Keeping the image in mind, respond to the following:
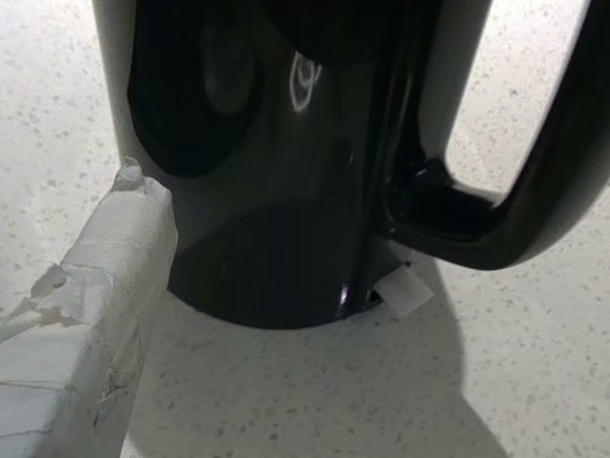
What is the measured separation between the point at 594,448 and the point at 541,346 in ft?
0.157

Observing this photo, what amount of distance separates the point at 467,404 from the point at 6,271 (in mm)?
199

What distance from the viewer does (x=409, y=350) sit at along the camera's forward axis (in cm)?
26.6

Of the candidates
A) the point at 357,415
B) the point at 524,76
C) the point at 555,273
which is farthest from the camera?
the point at 524,76

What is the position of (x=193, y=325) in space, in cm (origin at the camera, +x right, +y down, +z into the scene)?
(-4.5, 3.9, 26.4)

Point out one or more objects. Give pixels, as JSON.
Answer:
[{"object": "loop handle", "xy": [594, 76]}]

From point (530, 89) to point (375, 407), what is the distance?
0.779ft

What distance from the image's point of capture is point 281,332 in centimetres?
26.7

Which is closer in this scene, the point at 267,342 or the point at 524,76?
the point at 267,342

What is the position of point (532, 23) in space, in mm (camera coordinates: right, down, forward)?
(159, -143, 431)

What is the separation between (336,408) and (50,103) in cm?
21.7

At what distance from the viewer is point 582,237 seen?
31.4 cm

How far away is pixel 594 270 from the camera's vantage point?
302mm

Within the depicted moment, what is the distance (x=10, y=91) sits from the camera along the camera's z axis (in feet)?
1.124

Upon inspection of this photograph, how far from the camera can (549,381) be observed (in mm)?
263

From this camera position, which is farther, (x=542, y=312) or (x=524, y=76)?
(x=524, y=76)

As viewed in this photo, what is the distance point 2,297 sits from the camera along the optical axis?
268 mm

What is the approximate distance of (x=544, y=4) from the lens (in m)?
0.449
